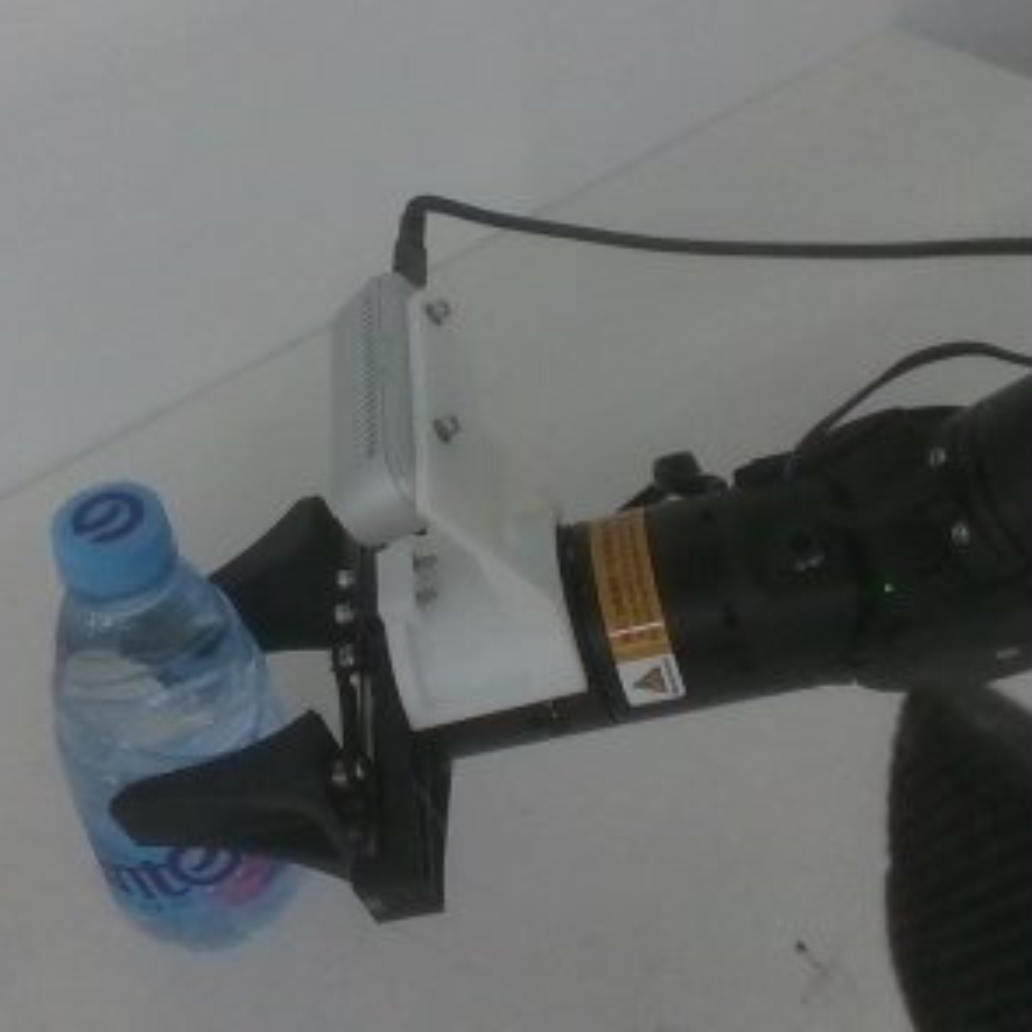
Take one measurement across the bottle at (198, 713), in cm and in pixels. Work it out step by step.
Actual span: about 6.3 cm
Edge pixels: (59, 722), (278, 708)
Apparent span = sqrt((278 - 59)^2 + (722 - 708)^2) = 219 px
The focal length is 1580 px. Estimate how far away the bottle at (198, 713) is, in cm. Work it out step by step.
Depth = focal length * actual span / apparent span = 1580 * 6.3 / 219 = 45.5 cm
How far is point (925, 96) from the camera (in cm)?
84.6
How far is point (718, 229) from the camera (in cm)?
78.0
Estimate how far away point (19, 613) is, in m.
0.640
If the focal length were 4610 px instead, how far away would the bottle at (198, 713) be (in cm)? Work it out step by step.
Depth = focal length * actual span / apparent span = 4610 * 6.3 / 219 = 132.6 cm
